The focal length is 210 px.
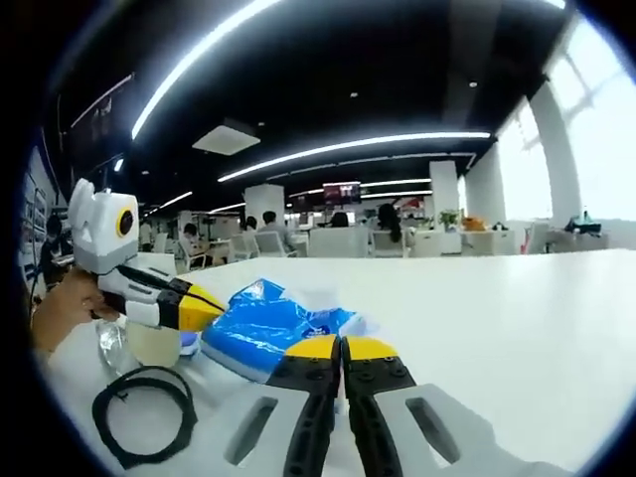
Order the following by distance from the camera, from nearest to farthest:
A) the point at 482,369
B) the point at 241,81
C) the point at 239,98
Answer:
the point at 482,369, the point at 241,81, the point at 239,98

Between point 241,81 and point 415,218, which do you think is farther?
point 415,218

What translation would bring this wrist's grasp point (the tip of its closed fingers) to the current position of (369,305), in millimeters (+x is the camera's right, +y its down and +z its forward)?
(51, 68, 263)

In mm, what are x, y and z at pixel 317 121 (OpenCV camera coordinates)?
(-351, -2154, 3349)

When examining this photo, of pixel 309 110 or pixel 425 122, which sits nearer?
pixel 309 110

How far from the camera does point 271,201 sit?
4883 millimetres

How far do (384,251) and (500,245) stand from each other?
5.749ft

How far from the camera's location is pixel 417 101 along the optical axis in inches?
109.95

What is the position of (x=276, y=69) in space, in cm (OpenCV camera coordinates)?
(-77.0, -220.4, 194.0)

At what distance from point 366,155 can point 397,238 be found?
2.78 meters

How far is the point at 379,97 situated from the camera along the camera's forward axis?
108.72 inches

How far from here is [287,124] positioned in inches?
130.19

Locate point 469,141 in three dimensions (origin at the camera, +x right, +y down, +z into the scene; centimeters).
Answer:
(309.2, -233.6, 381.5)

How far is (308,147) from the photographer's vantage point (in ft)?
13.89

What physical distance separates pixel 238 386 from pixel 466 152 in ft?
19.21

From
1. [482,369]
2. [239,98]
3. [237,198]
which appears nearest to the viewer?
[482,369]

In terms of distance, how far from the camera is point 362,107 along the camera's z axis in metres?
3.04

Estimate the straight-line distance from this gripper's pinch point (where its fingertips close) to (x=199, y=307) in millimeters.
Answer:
126

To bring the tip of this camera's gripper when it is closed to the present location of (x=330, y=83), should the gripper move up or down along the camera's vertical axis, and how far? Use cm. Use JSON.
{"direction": "up", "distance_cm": 230.5}

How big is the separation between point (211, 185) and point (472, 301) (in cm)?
583.7

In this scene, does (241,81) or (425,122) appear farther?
(425,122)

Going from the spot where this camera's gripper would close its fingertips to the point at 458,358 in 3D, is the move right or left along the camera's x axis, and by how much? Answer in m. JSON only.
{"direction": "right", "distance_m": 0.129}

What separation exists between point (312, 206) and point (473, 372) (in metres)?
4.80

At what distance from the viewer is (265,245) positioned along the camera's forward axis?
10.695 feet

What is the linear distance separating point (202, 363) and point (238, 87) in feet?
10.53

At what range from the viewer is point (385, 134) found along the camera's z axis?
12.570 ft

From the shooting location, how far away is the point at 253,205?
189.96 inches
